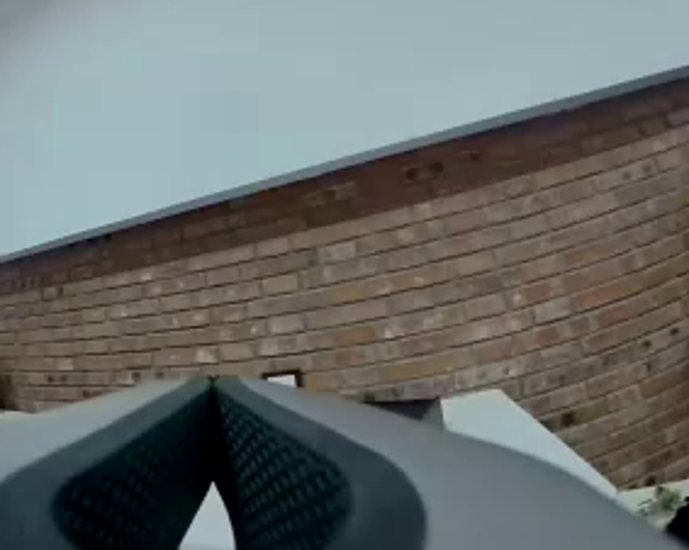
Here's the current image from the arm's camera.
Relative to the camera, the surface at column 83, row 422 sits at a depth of 7.0 centimetres.
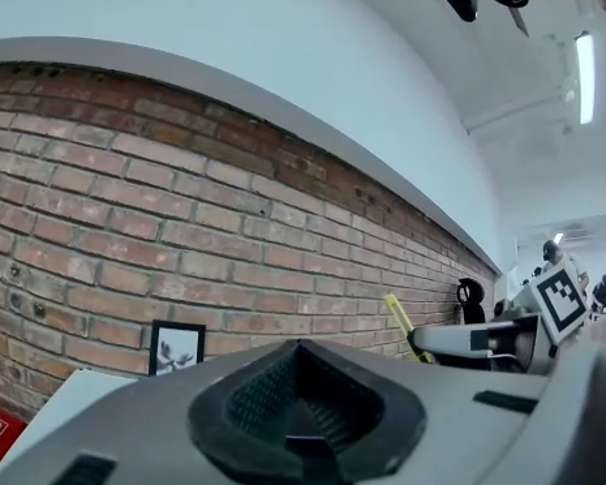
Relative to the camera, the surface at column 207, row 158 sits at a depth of 43.2 centimetres.
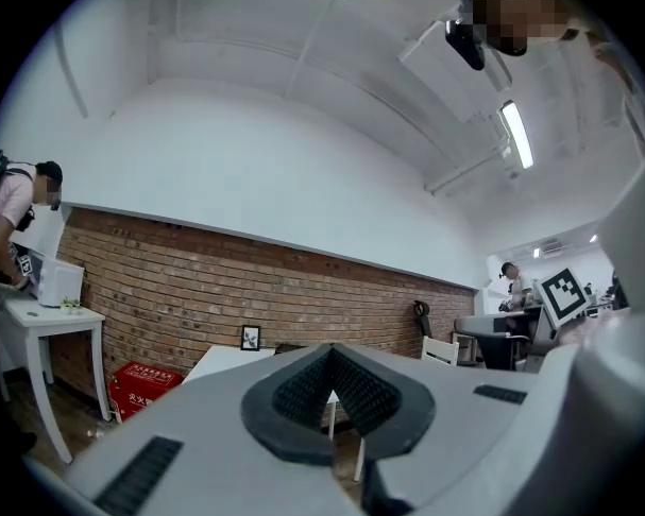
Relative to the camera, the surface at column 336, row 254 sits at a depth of 112.5 centimetres.
